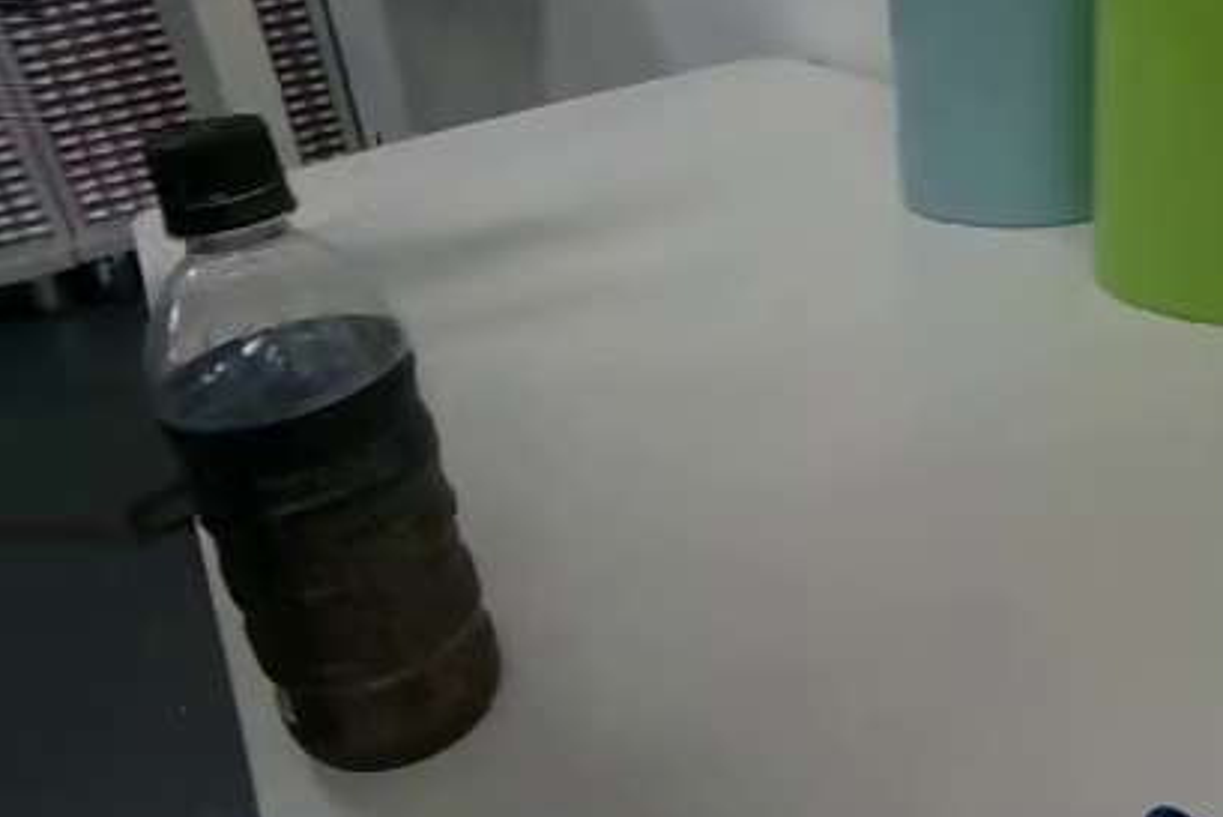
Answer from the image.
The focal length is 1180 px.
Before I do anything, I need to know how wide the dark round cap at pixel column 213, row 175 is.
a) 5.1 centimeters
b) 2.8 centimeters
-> b
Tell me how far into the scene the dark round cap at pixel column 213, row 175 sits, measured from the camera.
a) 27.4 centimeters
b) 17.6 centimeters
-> a
